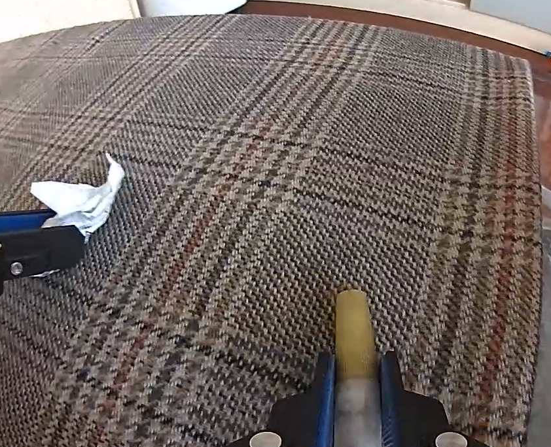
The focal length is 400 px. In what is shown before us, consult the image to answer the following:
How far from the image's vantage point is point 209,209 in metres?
0.174

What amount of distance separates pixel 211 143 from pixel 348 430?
15.1 centimetres

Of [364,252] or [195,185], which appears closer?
[364,252]

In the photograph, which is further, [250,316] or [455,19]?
[455,19]

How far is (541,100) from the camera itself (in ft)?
2.630

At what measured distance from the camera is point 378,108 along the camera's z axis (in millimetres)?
204

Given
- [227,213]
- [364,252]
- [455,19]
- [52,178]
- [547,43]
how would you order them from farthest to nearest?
[455,19] > [547,43] > [52,178] > [227,213] > [364,252]

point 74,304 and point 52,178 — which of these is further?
point 52,178

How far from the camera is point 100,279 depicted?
160mm

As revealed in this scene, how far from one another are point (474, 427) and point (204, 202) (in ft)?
0.455

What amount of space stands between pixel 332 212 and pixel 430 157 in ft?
0.186

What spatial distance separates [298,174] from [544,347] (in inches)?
6.97

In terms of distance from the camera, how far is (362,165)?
0.584ft

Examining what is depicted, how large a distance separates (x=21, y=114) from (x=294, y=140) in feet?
0.790

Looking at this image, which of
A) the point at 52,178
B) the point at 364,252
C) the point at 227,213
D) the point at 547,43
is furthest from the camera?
the point at 547,43

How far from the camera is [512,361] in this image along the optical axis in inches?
4.39

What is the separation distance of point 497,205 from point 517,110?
8.0cm

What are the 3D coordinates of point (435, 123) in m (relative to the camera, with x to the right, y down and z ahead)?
(0.081, -0.054, 0.193)

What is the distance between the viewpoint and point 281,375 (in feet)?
0.409

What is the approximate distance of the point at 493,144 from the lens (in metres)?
0.177

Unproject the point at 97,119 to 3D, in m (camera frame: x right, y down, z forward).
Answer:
(-0.118, -0.069, 0.240)

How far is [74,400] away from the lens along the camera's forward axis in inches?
5.04

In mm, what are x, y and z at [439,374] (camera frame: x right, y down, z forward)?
(52, 48, 115)
